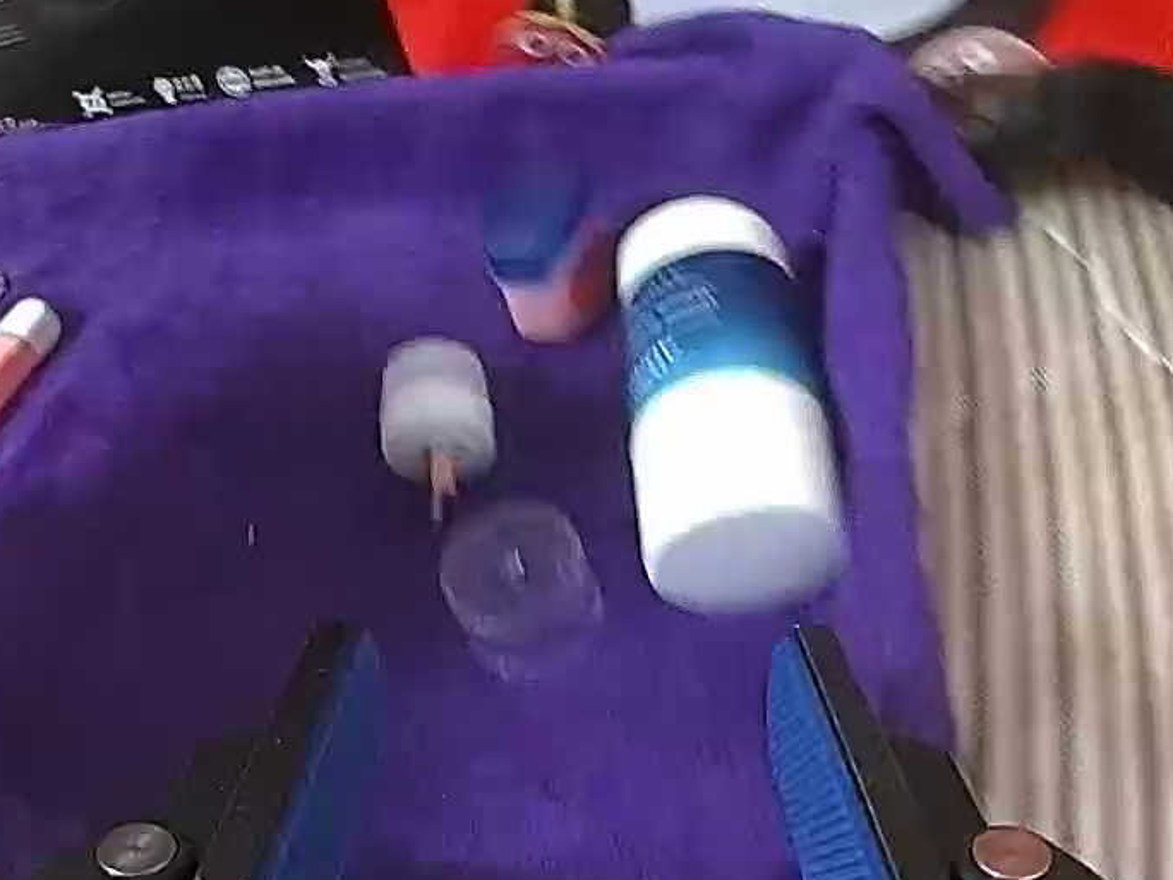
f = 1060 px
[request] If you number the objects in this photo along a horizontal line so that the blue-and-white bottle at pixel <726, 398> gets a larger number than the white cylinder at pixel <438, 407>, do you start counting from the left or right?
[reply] left
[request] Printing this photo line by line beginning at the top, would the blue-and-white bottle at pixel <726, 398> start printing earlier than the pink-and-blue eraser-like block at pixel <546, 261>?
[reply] no
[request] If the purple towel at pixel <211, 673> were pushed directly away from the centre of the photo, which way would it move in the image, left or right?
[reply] left
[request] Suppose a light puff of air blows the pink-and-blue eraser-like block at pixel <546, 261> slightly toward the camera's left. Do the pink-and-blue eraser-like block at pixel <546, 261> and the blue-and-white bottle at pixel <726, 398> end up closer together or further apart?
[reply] further apart
